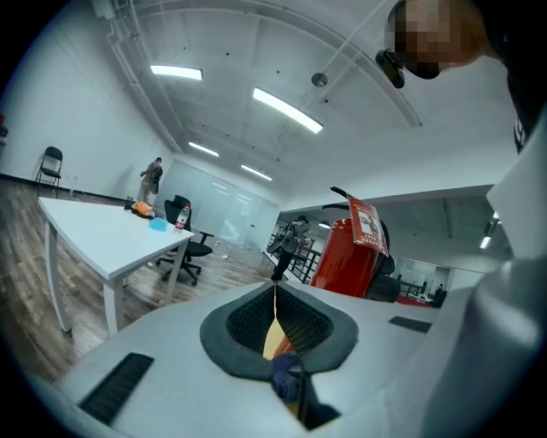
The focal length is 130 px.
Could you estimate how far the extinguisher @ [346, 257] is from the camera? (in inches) about 9.2 inches
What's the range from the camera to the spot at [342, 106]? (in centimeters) about 186.4 centimeters
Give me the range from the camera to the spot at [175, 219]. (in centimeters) about 164.4 centimeters
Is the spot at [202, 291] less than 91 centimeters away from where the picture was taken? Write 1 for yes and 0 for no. 0
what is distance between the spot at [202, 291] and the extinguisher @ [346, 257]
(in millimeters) about 1813 millimeters
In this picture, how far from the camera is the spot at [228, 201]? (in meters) about 5.217 meters
